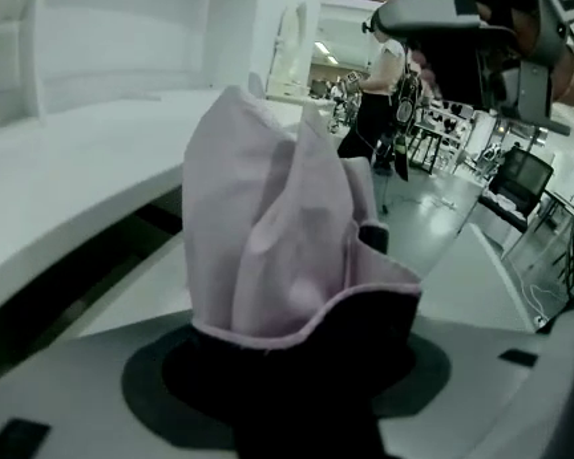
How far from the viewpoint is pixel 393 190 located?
206.2 cm

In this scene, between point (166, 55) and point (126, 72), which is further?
point (166, 55)

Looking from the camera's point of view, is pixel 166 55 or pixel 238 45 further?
pixel 238 45

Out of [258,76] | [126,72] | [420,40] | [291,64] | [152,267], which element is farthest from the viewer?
[291,64]

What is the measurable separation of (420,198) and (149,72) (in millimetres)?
2507

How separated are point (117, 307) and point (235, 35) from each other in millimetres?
940

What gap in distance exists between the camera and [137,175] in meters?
0.106

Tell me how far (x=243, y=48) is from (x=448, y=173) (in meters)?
3.986

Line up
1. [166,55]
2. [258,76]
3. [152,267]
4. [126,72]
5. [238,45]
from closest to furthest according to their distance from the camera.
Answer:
1. [152,267]
2. [126,72]
3. [166,55]
4. [238,45]
5. [258,76]

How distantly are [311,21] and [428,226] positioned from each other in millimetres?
2317

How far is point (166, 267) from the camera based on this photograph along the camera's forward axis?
21.2 cm

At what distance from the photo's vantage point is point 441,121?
2.580 meters

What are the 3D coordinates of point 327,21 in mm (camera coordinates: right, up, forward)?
(853, 4139, 2737)

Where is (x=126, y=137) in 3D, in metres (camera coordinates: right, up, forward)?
(-0.175, 0.096, 0.168)

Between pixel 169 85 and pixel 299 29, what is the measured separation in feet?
4.768

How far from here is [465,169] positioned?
284.6cm

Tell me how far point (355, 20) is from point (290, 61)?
3.194 m

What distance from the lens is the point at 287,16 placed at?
1000mm

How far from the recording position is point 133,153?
0.136m

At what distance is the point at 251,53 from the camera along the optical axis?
0.607 m

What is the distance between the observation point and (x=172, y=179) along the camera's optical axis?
0.124 metres

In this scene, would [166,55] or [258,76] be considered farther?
[258,76]

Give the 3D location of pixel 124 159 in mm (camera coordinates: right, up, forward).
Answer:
(-127, 51, 124)
